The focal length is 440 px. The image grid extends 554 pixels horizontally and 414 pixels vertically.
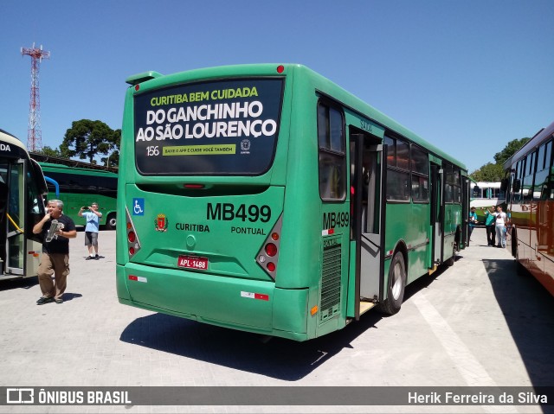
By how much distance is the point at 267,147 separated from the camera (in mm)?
4531

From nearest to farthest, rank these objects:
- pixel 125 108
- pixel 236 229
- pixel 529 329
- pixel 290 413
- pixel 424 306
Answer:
pixel 290 413
pixel 236 229
pixel 125 108
pixel 529 329
pixel 424 306

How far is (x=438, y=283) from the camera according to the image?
409 inches

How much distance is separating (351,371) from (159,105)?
3.82 metres

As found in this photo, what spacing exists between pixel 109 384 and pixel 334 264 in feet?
8.75

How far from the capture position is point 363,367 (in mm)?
5031

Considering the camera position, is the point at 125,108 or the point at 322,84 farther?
the point at 125,108

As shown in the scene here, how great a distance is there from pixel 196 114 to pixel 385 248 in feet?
11.4

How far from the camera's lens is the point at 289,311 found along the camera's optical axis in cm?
432

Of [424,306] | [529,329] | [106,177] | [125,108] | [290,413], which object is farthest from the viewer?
[106,177]

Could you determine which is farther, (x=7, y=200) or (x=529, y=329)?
(x=7, y=200)

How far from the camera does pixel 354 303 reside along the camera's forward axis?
5.39 m

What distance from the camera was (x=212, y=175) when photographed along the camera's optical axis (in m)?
4.81

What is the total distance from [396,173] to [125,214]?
13.8ft

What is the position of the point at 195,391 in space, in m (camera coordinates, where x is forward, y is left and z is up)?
(4.33, 0.81, -1.82)

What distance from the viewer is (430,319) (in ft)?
23.5

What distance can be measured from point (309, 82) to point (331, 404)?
3164 millimetres

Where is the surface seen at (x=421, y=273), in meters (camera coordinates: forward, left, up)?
(9.13, -3.01, -1.38)

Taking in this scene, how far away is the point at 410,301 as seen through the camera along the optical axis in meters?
8.50

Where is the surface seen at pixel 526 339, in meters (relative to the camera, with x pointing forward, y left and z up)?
(6.25, -3.55, -1.88)

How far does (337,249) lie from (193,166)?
1.89 meters

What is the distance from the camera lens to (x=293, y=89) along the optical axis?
4.43 m

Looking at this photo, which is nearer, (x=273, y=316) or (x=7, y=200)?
(x=273, y=316)
